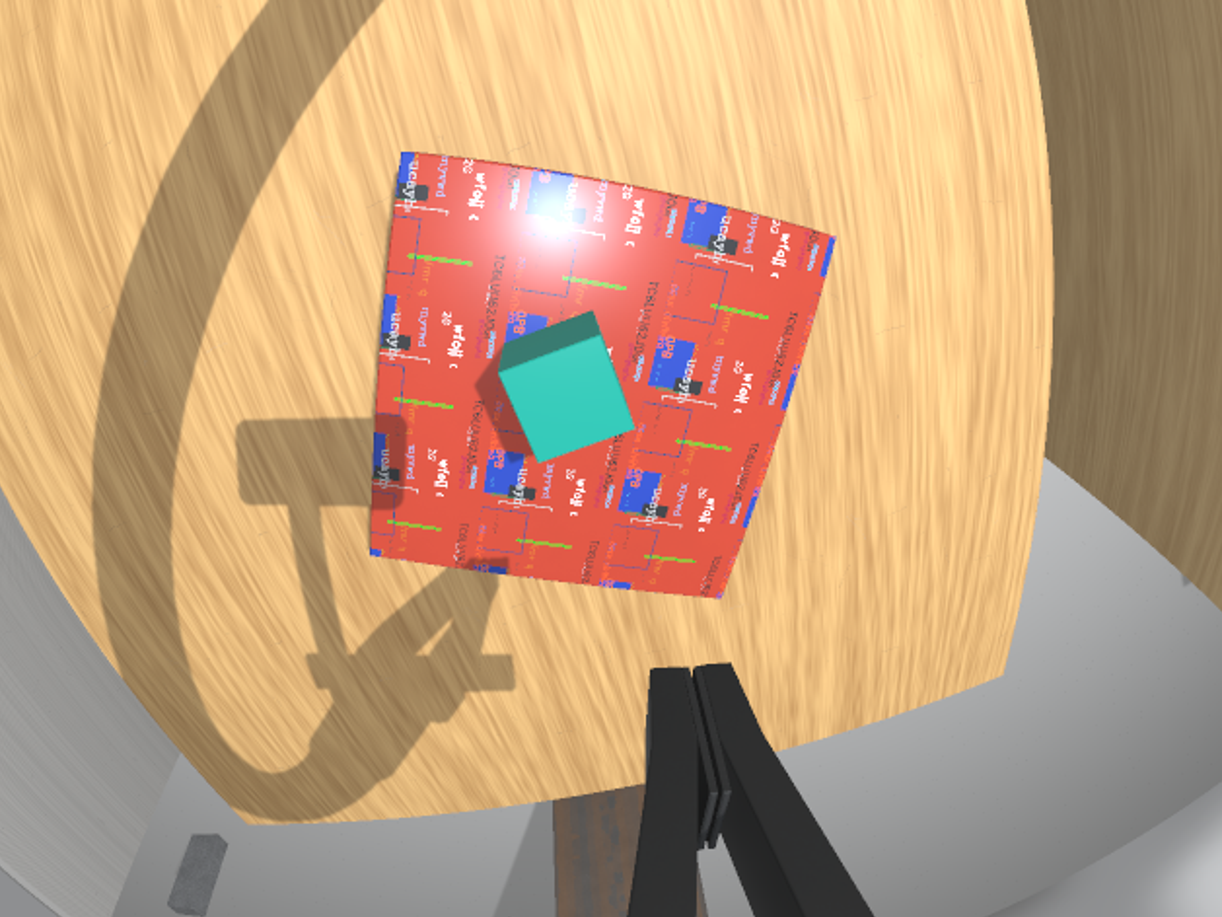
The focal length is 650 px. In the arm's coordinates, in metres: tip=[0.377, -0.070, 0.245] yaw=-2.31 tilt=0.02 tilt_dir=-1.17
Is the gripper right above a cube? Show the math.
Cube: at (565, 388)
Spot straight below the gripper: (613, 406)
Error right in the picture: about -0.021 m
Error up in the picture: about 0.023 m
Picture right, in the arm's axes = (cos(yaw), sin(yaw)) = (cos(-2.31), sin(-2.31)) = (-0.674, -0.739)
Picture up, in the arm's axes = (-sin(yaw), cos(yaw)) = (0.739, -0.674)
Move = error right * picture right + error up * picture up = -0.021 * (-0.674, -0.739) + 0.023 * (0.739, -0.674) = (0.031, 0.000) m
New position = tip + move = (0.377, -0.070) + (0.031, 0.000) = (0.408, -0.070) m
Length of the move = sqrt(0.031^2 + 0.000^2) = 0.031 m
Lined up (within 0.02 m)? 0.031 >= 0.02, so no
